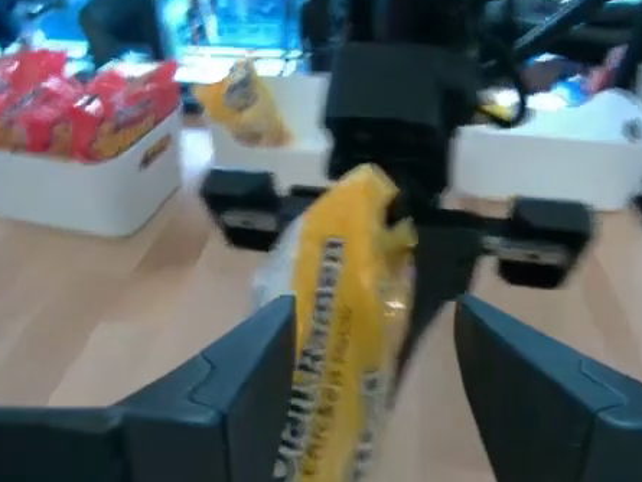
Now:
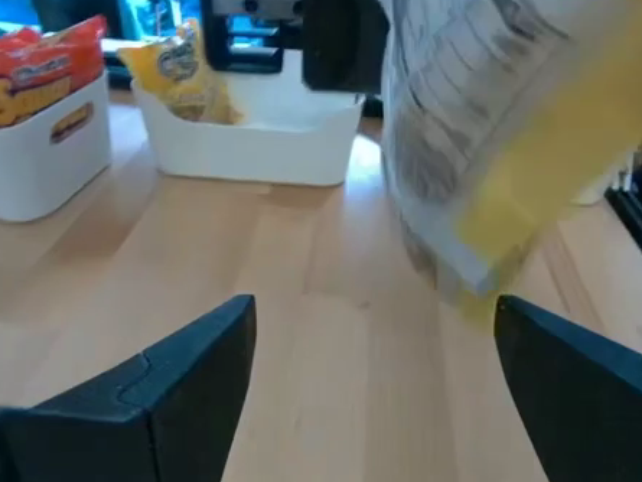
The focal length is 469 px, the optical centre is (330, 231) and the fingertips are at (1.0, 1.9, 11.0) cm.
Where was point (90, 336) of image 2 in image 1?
[182, 334]
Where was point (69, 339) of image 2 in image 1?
[167, 336]
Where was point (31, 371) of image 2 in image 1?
[139, 363]
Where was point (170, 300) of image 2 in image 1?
[244, 302]
